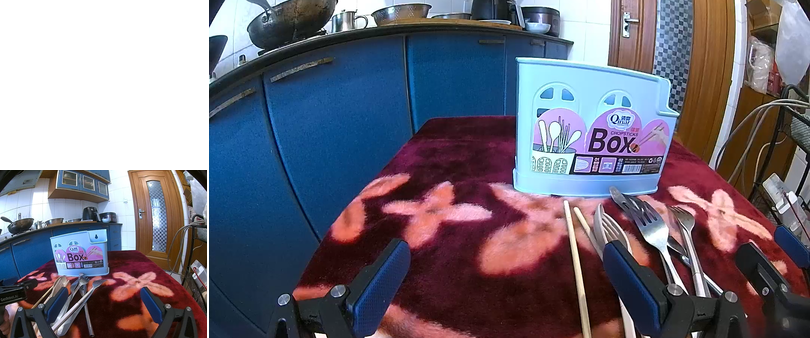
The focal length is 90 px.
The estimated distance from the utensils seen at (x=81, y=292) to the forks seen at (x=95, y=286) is 3.5 centimetres.
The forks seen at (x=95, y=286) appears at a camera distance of 18.5 centimetres.
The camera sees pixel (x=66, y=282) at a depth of 21.8 centimetres.
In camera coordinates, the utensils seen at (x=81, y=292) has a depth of 17.6 centimetres.
